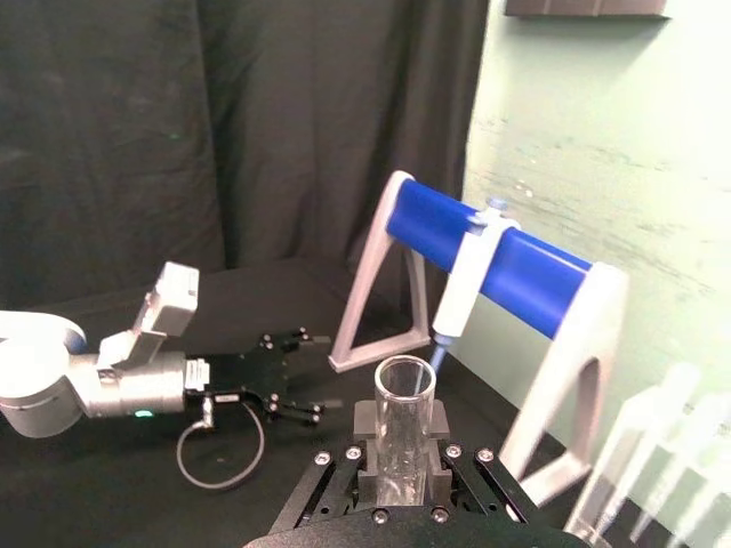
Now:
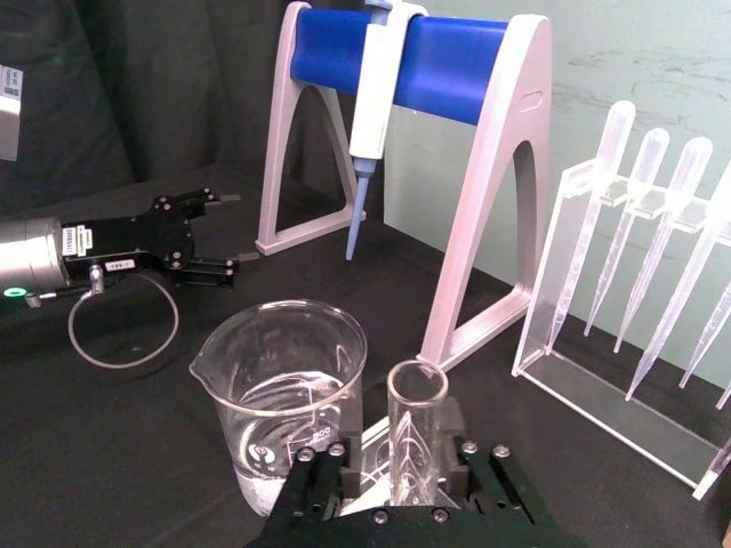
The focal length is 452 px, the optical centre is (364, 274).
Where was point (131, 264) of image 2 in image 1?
[236, 398]
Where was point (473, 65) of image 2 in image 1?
[553, 286]
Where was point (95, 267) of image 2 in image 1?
[207, 400]
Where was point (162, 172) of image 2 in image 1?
[250, 260]
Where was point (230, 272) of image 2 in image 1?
[316, 418]
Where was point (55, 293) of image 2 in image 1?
[171, 414]
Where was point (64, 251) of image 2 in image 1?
[187, 384]
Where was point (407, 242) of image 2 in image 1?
[466, 376]
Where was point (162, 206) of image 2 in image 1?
[266, 344]
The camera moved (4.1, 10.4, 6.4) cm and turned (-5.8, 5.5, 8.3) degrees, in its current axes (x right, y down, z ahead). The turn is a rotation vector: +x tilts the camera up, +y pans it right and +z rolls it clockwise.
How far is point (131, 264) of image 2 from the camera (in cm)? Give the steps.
In image 1: (236, 398)
Lens distortion: small
With the camera's turn undone = (236, 398) rotated by (5.8, -5.5, -8.3) degrees = (208, 373)
Shift in y = 373 - 264 = 109 px
Pixels from centre = 373 - 274 = 99 px
Depth = (focal length * move down - pixels from centre * move ahead) / shift = (452 * 10.4 - 99 * 6.4) / 109 = (4700.8 - 633.6) / 109 = 4067.2 / 109 = 37.3 cm
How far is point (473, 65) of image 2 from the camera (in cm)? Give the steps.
In image 1: (553, 286)
Lens distortion: small
With the camera's turn undone = (553, 286) rotated by (5.8, -5.5, -8.3) degrees = (501, 217)
Shift in y = 217 - 65 = 152 px
Pixels from centre = 217 - 274 = -57 px
Depth = (focal length * move down - pixels from centre * move ahead) / shift = (452 * 10.4 - (-57) * 6.4) / 152 = (4700.8 - (-364.8)) / 152 = 5065.6 / 152 = 33.3 cm
